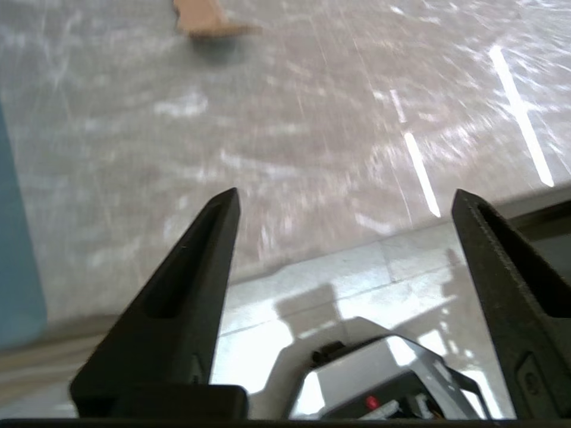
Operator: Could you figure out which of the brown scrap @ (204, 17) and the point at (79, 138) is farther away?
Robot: brown scrap @ (204, 17)
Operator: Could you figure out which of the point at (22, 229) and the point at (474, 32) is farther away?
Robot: point at (474, 32)
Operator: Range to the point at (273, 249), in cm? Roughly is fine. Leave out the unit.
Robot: 31
